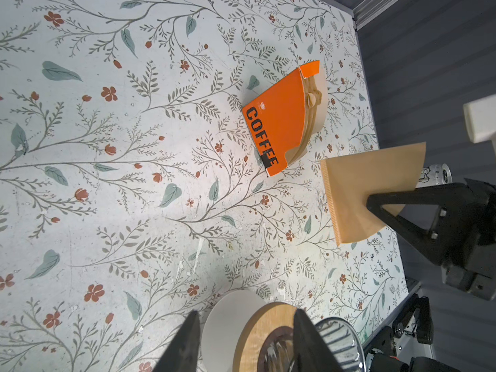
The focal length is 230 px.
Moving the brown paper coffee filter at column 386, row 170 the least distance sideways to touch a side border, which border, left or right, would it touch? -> right
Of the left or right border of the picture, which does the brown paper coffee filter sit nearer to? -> right
